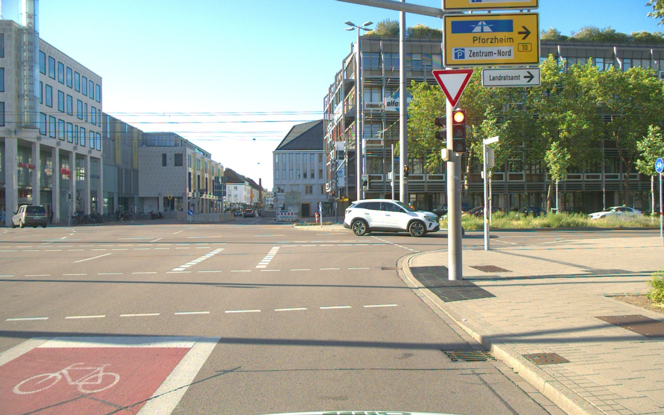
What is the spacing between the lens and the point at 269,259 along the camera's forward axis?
1531cm

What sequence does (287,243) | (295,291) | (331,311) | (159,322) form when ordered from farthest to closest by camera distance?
(287,243) → (295,291) → (331,311) → (159,322)

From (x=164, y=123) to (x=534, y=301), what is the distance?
31.9m

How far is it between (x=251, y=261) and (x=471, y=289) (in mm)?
6913

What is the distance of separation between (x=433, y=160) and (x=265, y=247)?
4520 cm

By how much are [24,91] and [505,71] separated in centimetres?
6333

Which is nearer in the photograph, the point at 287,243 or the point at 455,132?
the point at 287,243

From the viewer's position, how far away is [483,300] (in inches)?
346

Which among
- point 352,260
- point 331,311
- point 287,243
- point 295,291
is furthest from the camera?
point 287,243

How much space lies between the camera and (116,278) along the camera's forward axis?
11.4 m

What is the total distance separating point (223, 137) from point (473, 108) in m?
29.3

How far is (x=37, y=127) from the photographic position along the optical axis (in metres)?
61.3

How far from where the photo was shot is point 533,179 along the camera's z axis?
228ft

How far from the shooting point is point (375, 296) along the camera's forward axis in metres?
9.50

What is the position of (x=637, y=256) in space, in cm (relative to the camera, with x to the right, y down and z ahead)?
(802, 133, 1493)

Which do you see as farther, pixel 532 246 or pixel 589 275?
pixel 532 246

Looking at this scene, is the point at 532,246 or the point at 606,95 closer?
the point at 532,246

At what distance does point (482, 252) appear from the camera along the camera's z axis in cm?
1721

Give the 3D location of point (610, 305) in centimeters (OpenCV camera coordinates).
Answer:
(385, 136, 786)

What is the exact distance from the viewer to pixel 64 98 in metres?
72.8

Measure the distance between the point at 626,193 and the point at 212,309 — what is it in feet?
219

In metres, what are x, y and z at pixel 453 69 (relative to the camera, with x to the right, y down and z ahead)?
(2.34, -2.58, 11.23)

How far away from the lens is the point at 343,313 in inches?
311
